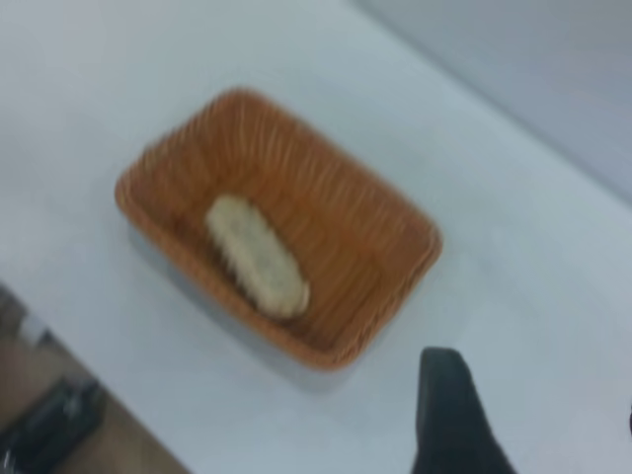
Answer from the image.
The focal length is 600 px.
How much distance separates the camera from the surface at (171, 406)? 60.4 cm.
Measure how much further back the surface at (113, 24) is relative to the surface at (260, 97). 13.0 cm.
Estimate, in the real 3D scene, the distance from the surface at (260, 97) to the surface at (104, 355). 32.7 cm.
